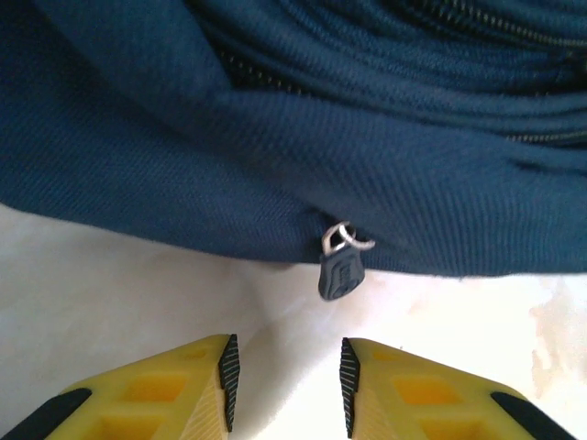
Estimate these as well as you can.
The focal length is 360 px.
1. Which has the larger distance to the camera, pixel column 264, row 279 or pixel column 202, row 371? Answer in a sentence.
Of pixel column 264, row 279 and pixel column 202, row 371, the more distant from the viewpoint is pixel column 264, row 279.
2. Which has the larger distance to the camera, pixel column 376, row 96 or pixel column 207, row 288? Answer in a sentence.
Of pixel column 376, row 96 and pixel column 207, row 288, the more distant from the viewpoint is pixel column 207, row 288.
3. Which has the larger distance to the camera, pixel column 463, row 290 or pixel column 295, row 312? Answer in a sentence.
Of pixel column 463, row 290 and pixel column 295, row 312, the more distant from the viewpoint is pixel column 463, row 290.
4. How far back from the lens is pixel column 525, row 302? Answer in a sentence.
The distance from the camera to pixel column 525, row 302 is 6.1 in.
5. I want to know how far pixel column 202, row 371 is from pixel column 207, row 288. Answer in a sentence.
Pixel column 207, row 288 lies at a distance from pixel column 202, row 371 of about 1.6 in.
